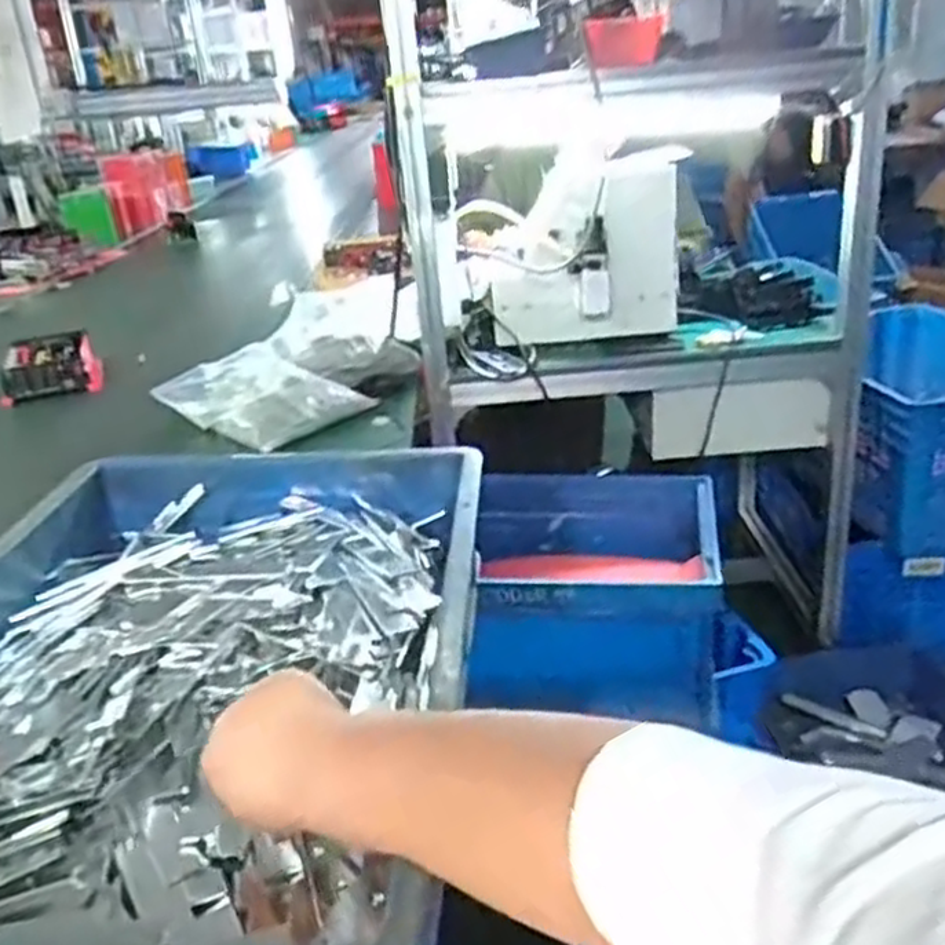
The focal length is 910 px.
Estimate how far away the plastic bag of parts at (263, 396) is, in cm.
143.9
